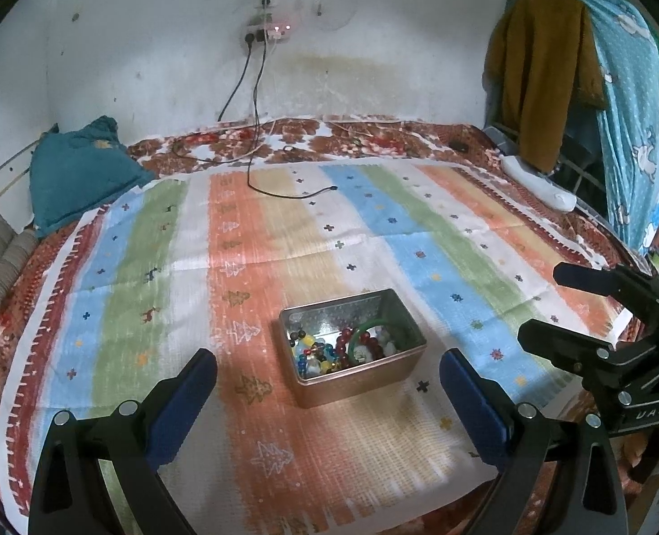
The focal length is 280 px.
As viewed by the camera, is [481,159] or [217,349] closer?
[217,349]

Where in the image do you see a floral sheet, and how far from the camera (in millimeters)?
(368, 134), 991 millimeters

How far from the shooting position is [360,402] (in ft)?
0.918

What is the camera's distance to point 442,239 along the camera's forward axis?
0.542 meters

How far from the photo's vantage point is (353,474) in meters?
0.208

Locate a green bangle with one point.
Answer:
(377, 327)

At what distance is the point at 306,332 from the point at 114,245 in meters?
0.453

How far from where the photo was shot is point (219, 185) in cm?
64.9

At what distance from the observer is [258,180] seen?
68.2 centimetres

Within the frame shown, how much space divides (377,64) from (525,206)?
0.812 meters

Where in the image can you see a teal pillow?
(80, 168)

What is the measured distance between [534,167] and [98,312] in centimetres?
148.1

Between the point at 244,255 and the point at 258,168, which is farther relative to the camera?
the point at 258,168

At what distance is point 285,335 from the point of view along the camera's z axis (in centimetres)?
27.7

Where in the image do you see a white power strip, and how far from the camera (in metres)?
(539, 184), 0.846 metres

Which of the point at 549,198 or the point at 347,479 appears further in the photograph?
the point at 549,198

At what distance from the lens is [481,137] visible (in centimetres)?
107.9

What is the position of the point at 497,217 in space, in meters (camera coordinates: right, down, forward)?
(0.472, -0.143, 0.666)

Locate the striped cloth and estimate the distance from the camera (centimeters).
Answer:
(278,249), 47.6 centimeters

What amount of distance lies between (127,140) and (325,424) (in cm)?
120.7

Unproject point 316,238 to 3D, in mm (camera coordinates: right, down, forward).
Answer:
(-23, -54, 508)

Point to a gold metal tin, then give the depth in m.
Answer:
(359, 386), 0.272 m

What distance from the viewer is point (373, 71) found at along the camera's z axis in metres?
0.942
